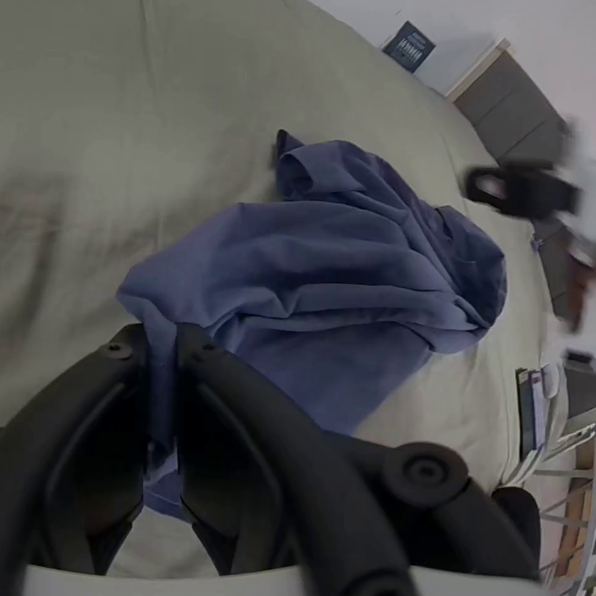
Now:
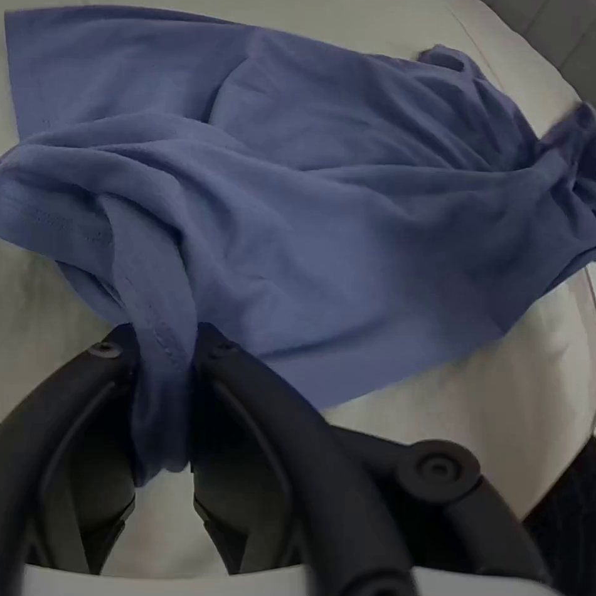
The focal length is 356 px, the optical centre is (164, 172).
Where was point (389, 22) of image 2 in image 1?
[390, 132]
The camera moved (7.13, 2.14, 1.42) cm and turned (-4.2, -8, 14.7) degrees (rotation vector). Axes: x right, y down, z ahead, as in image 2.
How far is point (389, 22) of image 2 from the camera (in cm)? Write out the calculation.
Match in image 1: (390, 132)
Lens distortion: too large to triangulate
Depth ≈ 43.6 cm
